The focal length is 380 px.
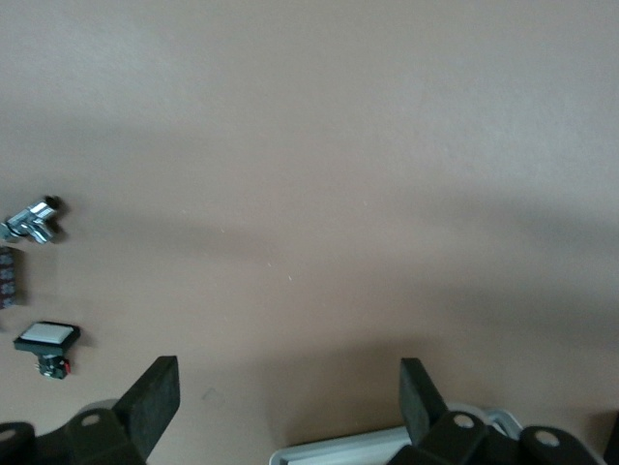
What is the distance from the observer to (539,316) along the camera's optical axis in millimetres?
407

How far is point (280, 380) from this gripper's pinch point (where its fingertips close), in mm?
285

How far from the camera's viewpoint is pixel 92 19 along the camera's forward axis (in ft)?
1.081

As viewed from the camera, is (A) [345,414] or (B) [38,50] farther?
(A) [345,414]

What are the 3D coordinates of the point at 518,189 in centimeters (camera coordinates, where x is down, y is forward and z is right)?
(-4.7, 37.0, 20.5)

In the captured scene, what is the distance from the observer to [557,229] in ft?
1.249

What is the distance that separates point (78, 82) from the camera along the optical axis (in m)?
0.344

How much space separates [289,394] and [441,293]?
20.8 centimetres

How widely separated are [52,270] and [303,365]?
0.945 ft

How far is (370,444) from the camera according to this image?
432 mm

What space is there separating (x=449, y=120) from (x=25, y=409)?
1.873 feet

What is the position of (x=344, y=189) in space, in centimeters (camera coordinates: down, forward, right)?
(-4.6, 37.0, 3.2)

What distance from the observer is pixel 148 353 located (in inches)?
16.55

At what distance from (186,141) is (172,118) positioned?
0.079ft

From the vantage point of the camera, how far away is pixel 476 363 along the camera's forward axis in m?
0.423

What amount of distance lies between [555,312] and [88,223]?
0.504 metres

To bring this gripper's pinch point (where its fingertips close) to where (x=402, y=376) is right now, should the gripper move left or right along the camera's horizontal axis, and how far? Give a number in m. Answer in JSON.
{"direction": "right", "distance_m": 0.049}

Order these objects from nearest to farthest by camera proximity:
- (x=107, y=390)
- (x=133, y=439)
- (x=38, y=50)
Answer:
(x=133, y=439)
(x=38, y=50)
(x=107, y=390)

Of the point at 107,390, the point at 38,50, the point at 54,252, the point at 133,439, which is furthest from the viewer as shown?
the point at 107,390

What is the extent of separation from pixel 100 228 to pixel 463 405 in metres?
0.450

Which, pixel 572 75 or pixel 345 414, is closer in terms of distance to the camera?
pixel 572 75

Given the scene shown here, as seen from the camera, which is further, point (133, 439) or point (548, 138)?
point (548, 138)

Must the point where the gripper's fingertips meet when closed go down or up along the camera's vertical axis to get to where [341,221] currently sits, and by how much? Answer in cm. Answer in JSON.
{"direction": "up", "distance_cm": 7.8}

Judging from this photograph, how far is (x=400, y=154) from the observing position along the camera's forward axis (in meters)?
0.361

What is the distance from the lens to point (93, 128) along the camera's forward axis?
35.5cm

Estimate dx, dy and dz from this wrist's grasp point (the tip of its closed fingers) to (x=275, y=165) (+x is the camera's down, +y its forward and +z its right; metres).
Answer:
(-0.131, 0.199, -0.026)

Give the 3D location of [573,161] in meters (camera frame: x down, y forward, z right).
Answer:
(-0.073, 0.362, 0.254)
